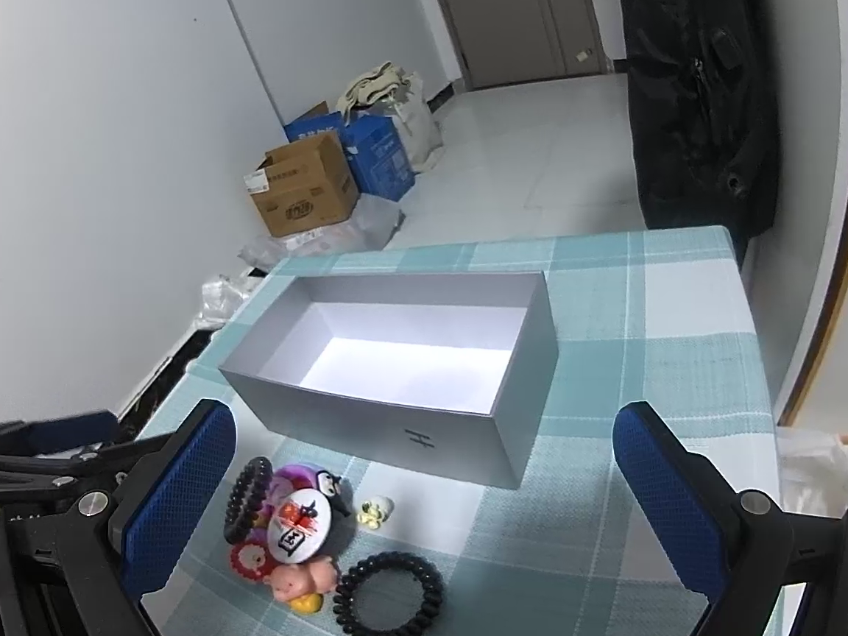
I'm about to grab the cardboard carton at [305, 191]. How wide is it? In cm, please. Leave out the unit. 29.4
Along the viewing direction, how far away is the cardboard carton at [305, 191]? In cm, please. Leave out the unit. 121.0
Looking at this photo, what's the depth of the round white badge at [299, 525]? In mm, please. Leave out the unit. 187
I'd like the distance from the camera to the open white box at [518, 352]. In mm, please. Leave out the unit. 195
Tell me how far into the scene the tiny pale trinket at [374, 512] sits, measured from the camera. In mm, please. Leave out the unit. 206
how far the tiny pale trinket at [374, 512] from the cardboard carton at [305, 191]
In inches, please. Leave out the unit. 43.5
